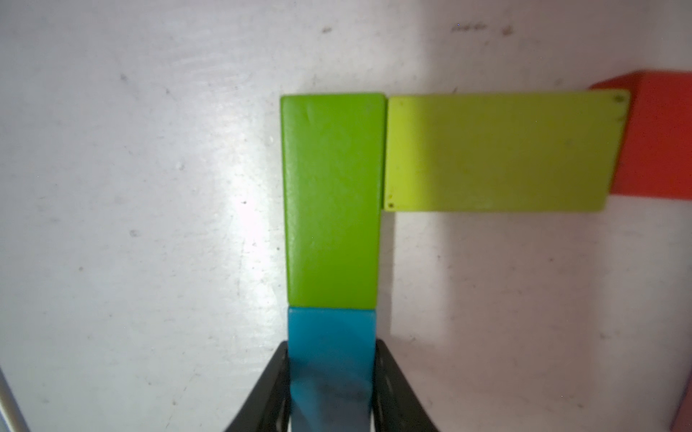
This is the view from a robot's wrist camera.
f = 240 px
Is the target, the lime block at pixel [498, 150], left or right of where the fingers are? Right
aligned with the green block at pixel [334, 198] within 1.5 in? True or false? False
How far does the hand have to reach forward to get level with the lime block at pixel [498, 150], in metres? Roughly 0.005 m
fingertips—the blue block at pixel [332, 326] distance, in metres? Roughly 0.024 m
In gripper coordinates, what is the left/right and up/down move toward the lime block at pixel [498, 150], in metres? 0.044 m to the right, then 0.073 m up
